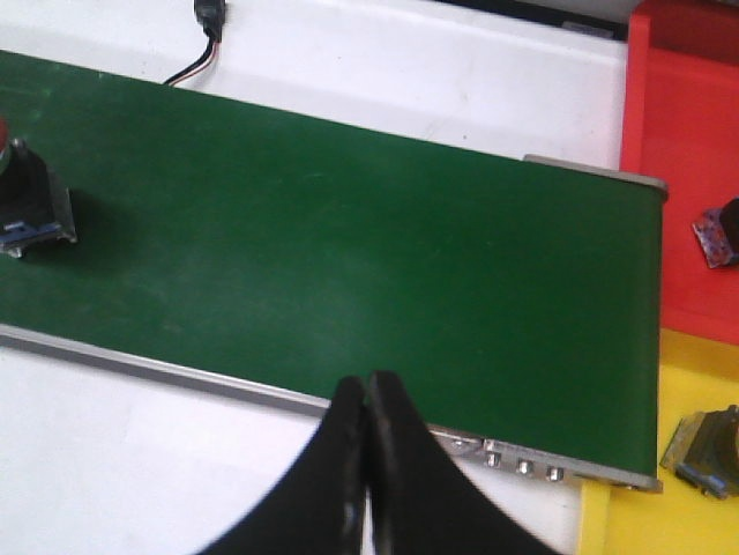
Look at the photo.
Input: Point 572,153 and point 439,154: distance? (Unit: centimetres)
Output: 13.4 centimetres
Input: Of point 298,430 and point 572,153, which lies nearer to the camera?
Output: Point 298,430
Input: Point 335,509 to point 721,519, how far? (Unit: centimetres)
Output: 32.4 centimetres
